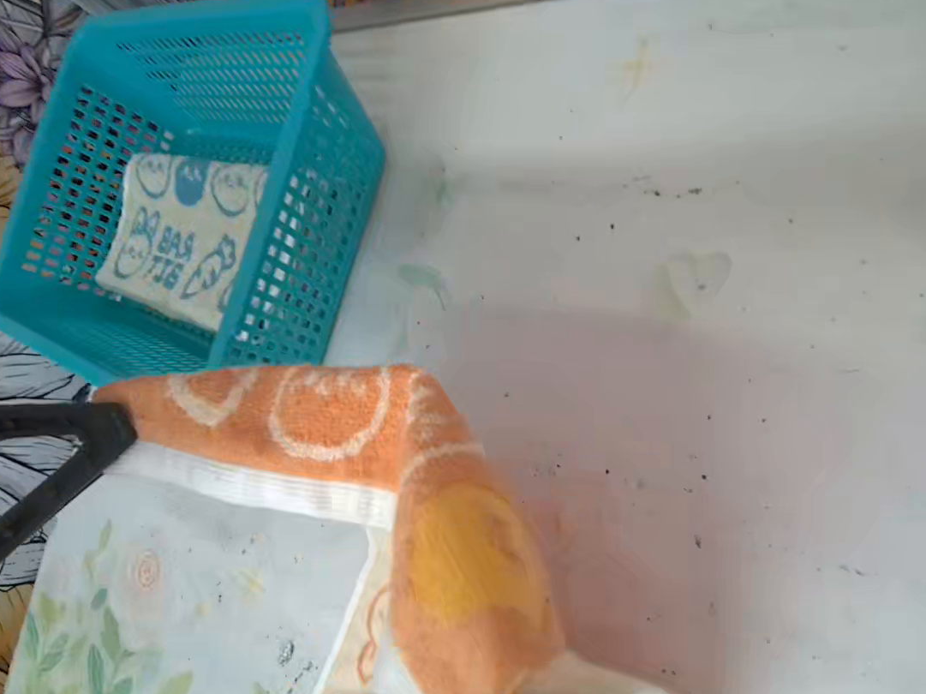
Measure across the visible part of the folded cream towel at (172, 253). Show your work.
Real size ≈ 12.4 cm
Endpoints: (156, 309), (201, 160)
Size in pixels = √((201 − 156)² + (309 − 160)²) = 156 px
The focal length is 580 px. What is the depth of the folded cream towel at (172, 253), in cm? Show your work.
Distance = focal length × real size / size in pixels = 580 × 12.4 / 156 = 46.1 cm
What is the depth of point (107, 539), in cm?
54.1
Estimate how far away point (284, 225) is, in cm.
35.7
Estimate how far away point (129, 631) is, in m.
0.502
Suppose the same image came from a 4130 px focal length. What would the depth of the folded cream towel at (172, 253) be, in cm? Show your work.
Distance = focal length × real size / size in pixels = 4130 × 12.4 / 156 = 328.3 cm
